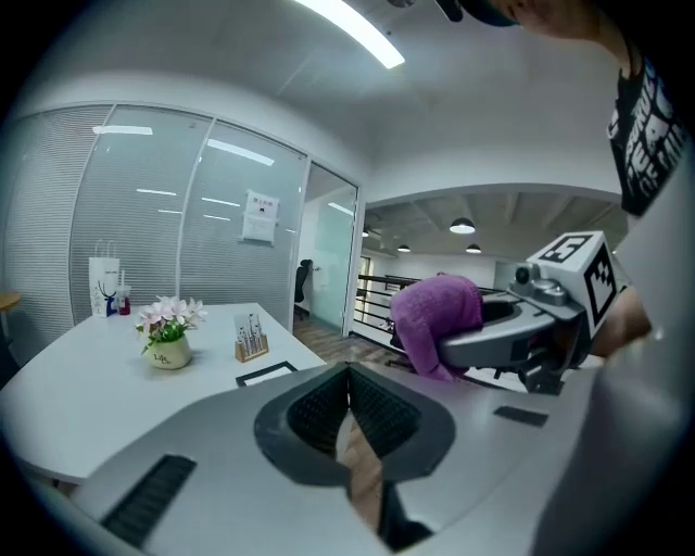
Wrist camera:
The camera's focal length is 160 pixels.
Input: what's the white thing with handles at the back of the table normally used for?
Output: carrying things
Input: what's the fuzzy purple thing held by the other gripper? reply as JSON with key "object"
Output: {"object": "cloth or garment"}
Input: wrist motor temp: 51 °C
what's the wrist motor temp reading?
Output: 51 °C
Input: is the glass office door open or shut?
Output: open
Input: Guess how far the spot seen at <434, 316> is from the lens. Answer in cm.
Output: 11.4 centimetres
